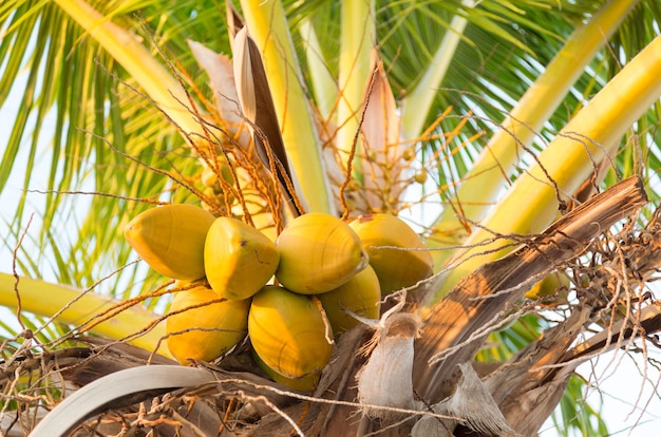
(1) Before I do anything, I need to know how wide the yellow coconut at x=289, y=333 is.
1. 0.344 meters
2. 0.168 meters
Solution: 2
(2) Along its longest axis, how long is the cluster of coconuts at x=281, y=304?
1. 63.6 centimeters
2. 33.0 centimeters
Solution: 1
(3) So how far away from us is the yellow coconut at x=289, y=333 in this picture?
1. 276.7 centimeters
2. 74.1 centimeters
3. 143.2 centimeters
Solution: 1
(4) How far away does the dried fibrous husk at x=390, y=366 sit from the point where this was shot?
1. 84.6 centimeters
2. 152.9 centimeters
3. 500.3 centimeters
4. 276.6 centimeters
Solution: 4
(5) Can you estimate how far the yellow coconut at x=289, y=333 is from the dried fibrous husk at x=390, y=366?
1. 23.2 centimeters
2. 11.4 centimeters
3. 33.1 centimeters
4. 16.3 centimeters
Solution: 1
